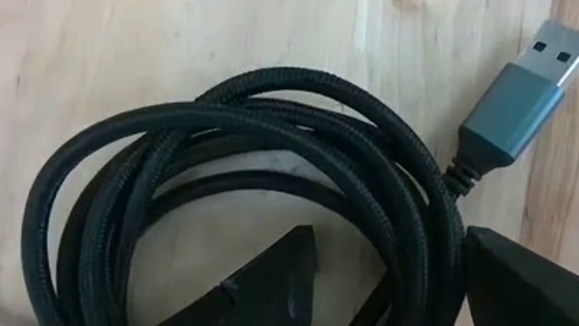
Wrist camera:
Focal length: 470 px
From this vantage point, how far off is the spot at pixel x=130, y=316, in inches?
~4.6in
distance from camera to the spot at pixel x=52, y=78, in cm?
~11.9cm
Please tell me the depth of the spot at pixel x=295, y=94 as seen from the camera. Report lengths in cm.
~10.8cm
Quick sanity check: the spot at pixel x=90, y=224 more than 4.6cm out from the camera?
yes
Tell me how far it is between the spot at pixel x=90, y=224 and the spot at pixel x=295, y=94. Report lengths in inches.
~2.1in
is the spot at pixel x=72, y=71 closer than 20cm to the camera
yes
